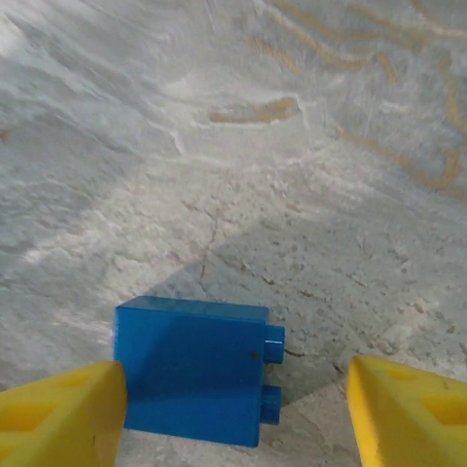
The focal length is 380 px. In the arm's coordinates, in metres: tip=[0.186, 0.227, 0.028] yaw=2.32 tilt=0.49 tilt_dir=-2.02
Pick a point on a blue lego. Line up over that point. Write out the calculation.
Blue lego: pixel (193, 371)
Where the gripper would land: (237, 377)
Error right in the image ≈ -0.010 m
Error up in the image ≈ 0.002 m
Image right, in the arm's axes = (cos(yaw), sin(yaw)) = (cos(2.32), sin(2.32)) = (-0.681, 0.732)
Image up, in the arm's axes = (-sin(yaw), cos(yaw)) = (-0.732, -0.681)
Move = error right × image right + error up × image up = -0.010 × (-0.681, 0.732) + 0.002 × (-0.732, -0.681) = (0.005, -0.009) m
Target = tip + move = (0.186, 0.227) + (0.005, -0.009) = (0.191, 0.218) m
Distance to move = √(0.005² + (-0.009)²) = 0.010 m
Lined up before the move (within 0.02 m)? 0.010 < 0.02, so yes
